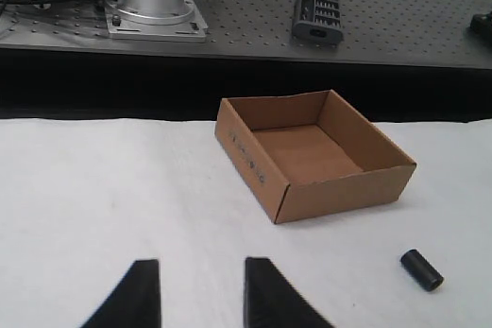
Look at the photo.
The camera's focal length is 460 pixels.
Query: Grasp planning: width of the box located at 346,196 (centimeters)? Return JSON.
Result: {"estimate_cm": 17.2}
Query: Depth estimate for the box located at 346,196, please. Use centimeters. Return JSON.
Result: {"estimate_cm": 45.0}
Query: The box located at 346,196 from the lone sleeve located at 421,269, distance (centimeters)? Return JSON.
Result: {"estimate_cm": 9.0}
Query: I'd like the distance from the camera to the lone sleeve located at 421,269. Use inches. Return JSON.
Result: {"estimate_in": 15.9}
